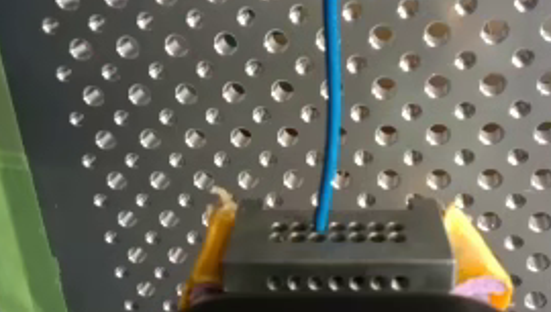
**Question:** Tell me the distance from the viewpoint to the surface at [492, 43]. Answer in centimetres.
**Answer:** 21

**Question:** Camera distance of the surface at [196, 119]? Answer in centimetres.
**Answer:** 26

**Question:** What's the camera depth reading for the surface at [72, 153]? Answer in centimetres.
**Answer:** 28

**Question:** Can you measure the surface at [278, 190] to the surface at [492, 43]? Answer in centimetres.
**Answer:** 11

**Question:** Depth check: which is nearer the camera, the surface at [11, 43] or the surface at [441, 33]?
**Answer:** surface at [441, 33]

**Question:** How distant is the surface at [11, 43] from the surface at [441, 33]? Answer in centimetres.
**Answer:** 17

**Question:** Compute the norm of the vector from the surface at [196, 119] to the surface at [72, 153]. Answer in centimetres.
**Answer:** 6

